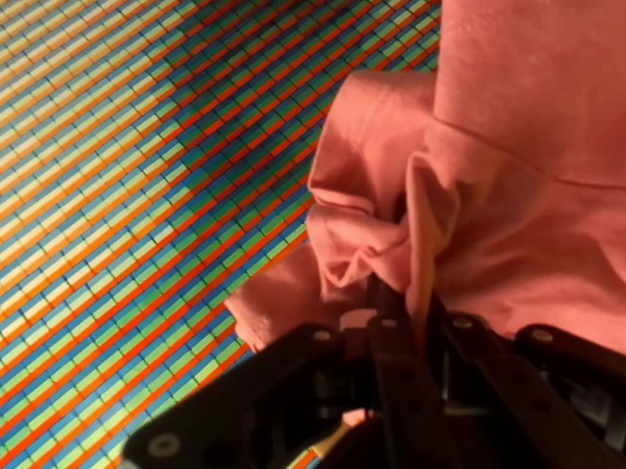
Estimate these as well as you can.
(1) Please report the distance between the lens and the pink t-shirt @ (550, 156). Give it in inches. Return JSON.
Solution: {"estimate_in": 6.8}
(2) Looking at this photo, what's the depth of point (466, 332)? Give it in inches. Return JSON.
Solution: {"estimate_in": 4.9}
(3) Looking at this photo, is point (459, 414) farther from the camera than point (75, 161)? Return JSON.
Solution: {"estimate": false}
